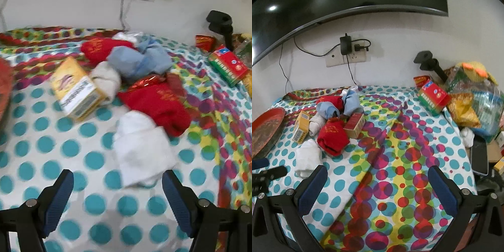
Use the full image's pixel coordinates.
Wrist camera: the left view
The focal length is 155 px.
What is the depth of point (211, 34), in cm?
37.6
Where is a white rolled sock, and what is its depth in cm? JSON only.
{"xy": [142, 149], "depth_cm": 15.9}
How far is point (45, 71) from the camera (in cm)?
26.1
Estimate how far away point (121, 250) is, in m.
0.128
